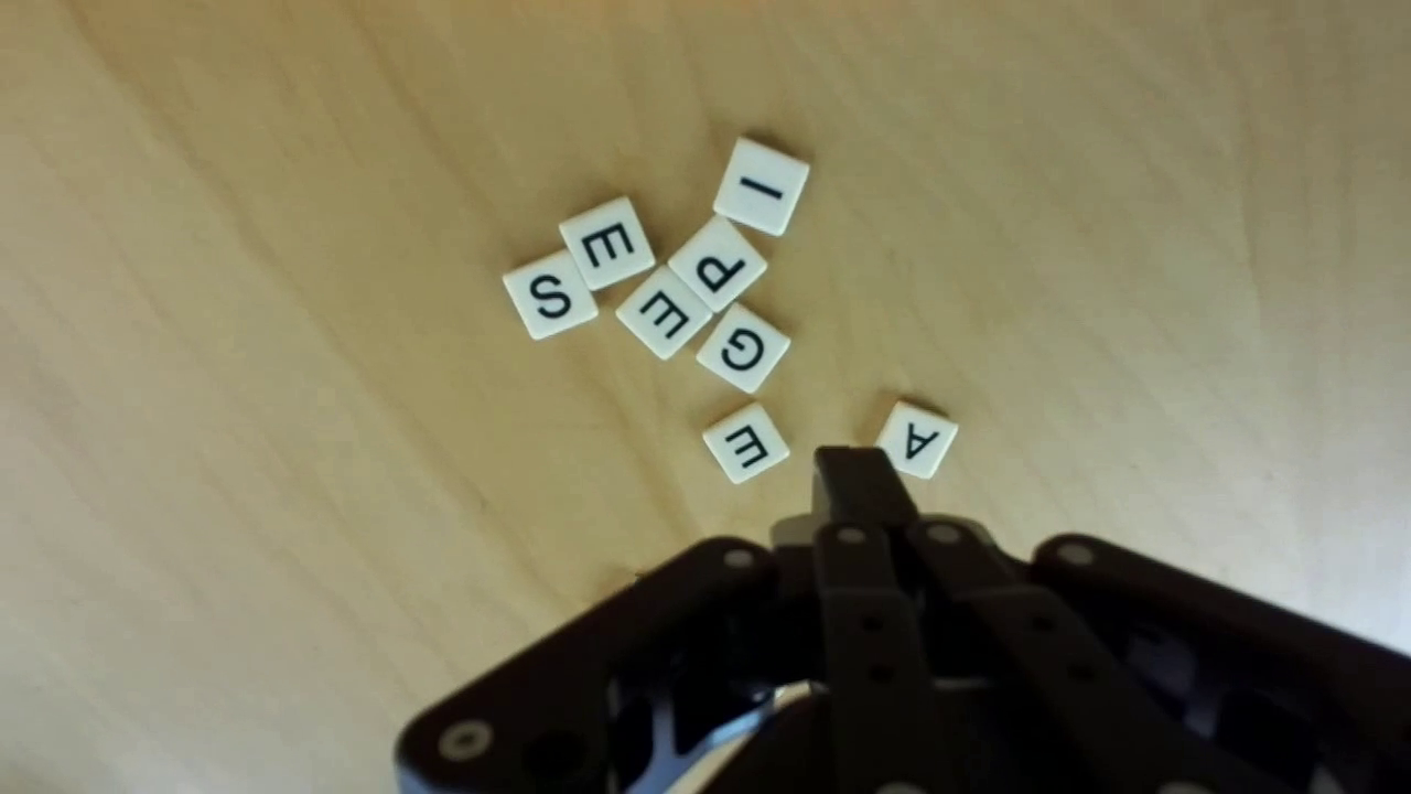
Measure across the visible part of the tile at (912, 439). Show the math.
True span ~ 2.0 cm
Opposite edges: (884, 425), (945, 455)
Span in the image = sqrt((945 - 884)**2 + (455 - 425)**2) = 68 px
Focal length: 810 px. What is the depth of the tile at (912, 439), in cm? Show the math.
Distance from the camera = focal length * true span / span in the image = 810 * 2.0 / 68 = 23.8 cm
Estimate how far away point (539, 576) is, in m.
0.242
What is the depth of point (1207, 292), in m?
0.217
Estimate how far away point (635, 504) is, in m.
0.235
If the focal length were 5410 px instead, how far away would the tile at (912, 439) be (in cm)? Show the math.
Distance from the camera = focal length * true span / span in the image = 5410 * 2.0 / 68 = 159.1 cm
